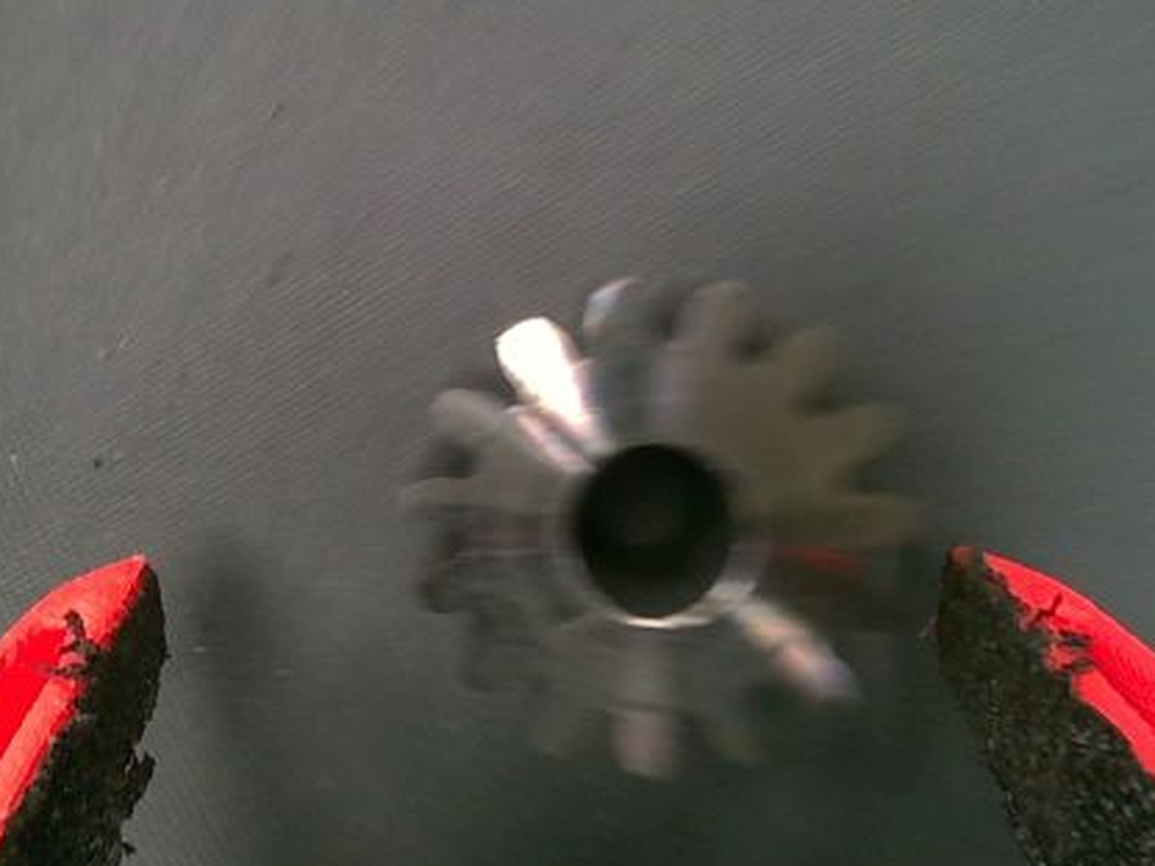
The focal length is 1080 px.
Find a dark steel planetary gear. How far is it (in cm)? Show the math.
Pixel: (626, 517)
Edges: (473, 641), (848, 408)
Size in pixels = √((848 − 473)² + (641 − 408)²) = 441 px
Physical size ≈ 3.9 cm
Depth = focal length × physical size / size in pixels = 1080 × 3.9 / 441 = 9.6 cm
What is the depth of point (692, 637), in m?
0.09
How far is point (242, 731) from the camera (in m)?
0.12
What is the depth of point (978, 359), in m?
0.11
